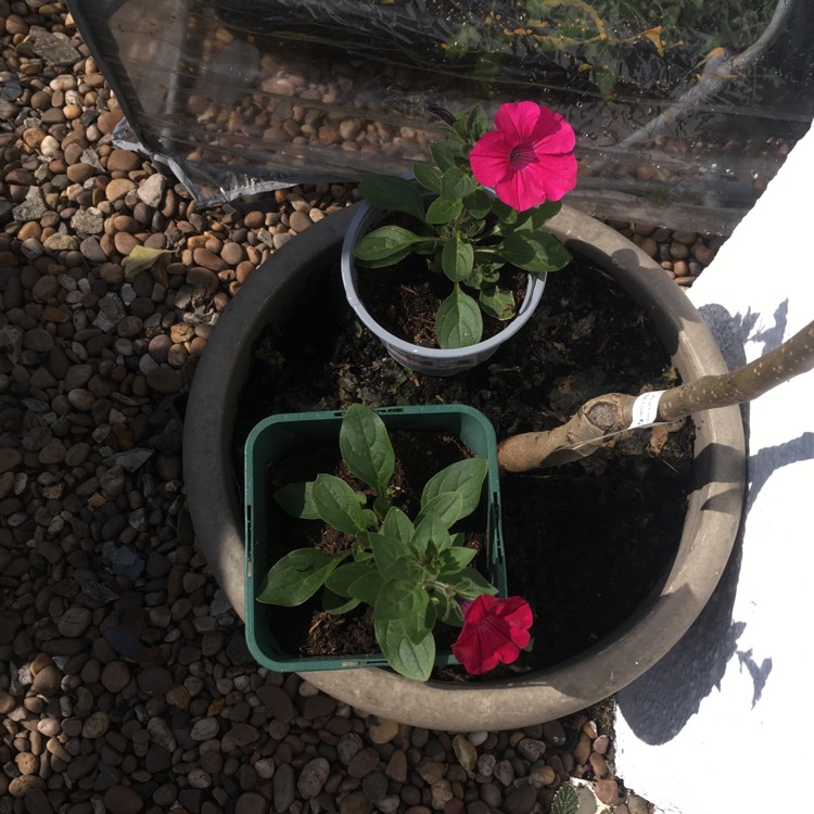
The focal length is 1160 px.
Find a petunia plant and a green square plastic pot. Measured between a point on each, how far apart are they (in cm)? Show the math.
Petunia plant: at (398, 558), depth ≈ 58.4 cm
Green square plastic pot: at (327, 428), depth ≈ 68.3 cm
Gap across the image ≈ 7.7 cm
Depth gap = 68.3 − 58.4 = 9.9 cm
Straight-line distance = √(gap across the image² + depth gap²) = √(7.7² + 9.9²) = 12.5 cm
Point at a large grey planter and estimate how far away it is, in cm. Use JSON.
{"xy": [522, 689], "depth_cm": 66.4}
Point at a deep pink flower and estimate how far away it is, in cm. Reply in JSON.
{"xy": [526, 155], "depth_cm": 60.2}
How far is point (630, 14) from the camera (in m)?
0.813
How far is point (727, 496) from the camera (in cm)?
70.1
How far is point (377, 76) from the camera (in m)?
0.851
